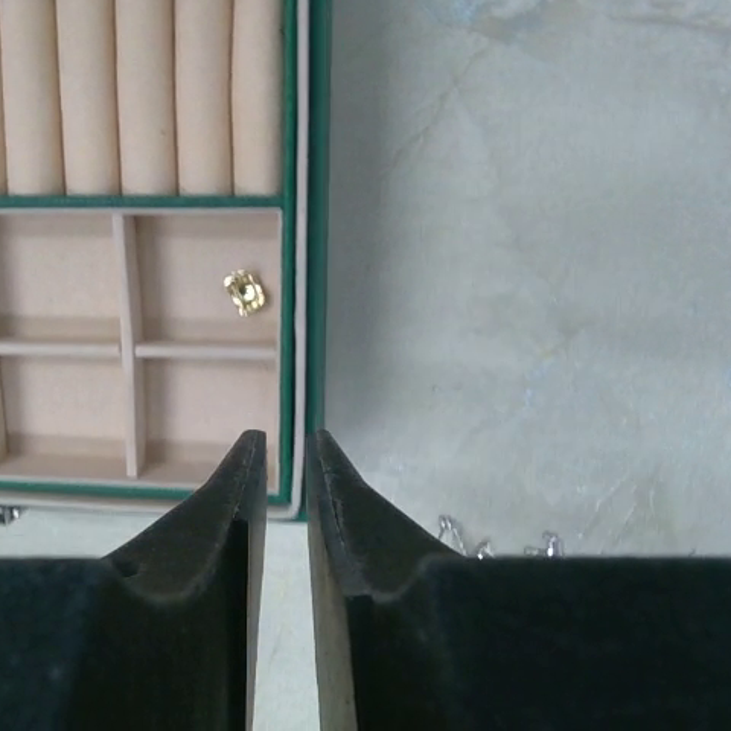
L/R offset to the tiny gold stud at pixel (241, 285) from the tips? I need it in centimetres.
1.4 centimetres to the left
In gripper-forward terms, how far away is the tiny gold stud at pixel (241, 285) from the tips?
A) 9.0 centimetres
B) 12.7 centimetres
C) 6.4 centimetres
C
